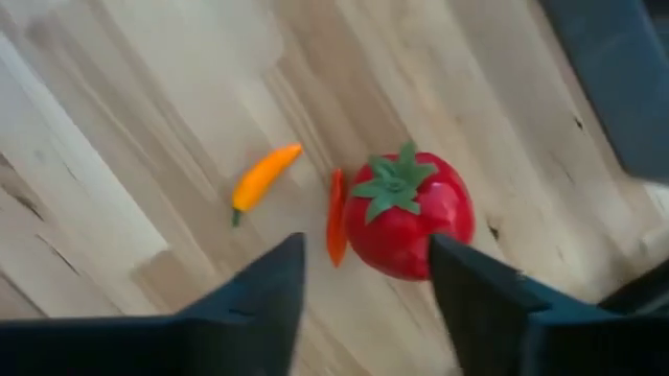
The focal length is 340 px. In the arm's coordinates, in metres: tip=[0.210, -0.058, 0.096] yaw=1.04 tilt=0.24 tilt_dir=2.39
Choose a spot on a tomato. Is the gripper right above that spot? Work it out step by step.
Tomato: at (408, 202)
Spot straight below the gripper: (356, 212)
Offset right in the picture ≈ 0.022 m
Offset up in the picture ≈ 0.007 m
Picture right, in the arm's axes = (cos(yaw), sin(yaw)) = (cos(1.04), sin(1.04)) = (0.506, 0.862)
Picture up, in the arm's axes = (-sin(yaw), cos(yaw)) = (-0.862, 0.506)
Move = offset right * picture right + offset up * picture up = 0.022 * (0.506, 0.862) + 0.007 * (-0.862, 0.506) = (0.005, 0.023) m
Goal = tip + move = (0.210, -0.058) + (0.005, 0.023) = (0.215, -0.035) m
Distance to move = sqrt(0.005^2 + 0.023^2) = 0.024 m
Lined up (within 0.02 m)? 0.024 >= 0.02, so no
